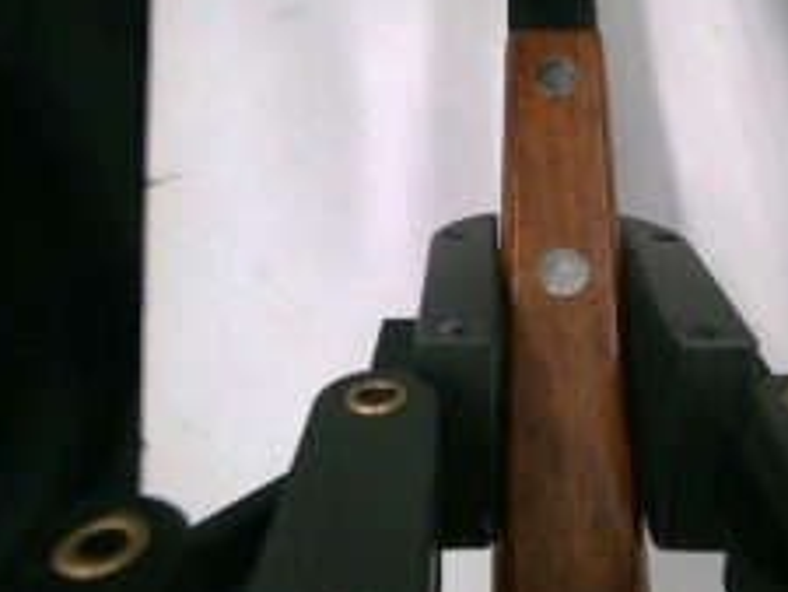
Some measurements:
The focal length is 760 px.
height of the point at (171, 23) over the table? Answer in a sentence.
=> Relative to the table, the height of the point at (171, 23) is 0 millimeters.
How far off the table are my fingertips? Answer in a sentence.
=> The fingertips are 23 millimeters off the table.
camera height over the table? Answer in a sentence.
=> The camera is 130 millimeters above the table.
